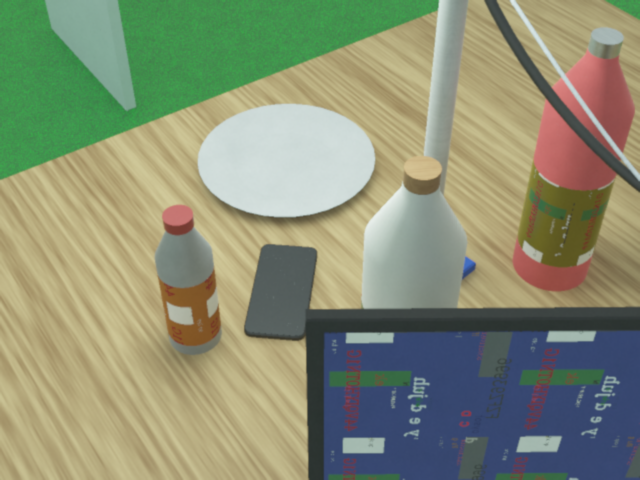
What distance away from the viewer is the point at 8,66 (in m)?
2.821

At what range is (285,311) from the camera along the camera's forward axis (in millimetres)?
1020

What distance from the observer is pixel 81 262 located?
3.563 ft

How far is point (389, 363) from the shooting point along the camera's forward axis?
0.453 meters

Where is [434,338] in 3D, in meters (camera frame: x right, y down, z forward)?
(0.055, 0.047, 0.440)

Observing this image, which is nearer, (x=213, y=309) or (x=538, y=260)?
(x=213, y=309)

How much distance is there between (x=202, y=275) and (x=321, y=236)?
241 millimetres

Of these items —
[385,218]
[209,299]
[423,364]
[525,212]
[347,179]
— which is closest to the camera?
[423,364]

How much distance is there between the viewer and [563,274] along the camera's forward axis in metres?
1.032

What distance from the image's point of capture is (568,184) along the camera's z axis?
0.942 meters

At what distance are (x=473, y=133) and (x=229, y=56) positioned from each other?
5.661 ft

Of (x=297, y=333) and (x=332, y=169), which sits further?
(x=332, y=169)

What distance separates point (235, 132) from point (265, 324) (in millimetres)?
343

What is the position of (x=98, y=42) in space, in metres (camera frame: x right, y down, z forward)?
(-0.632, -0.564, 2.607)

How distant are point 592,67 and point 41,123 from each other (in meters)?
2.043

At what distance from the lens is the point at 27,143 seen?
2549 mm

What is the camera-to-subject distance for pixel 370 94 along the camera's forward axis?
52.29 inches

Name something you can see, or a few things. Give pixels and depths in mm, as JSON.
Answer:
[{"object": "phone", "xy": [281, 292], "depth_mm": 1040}]
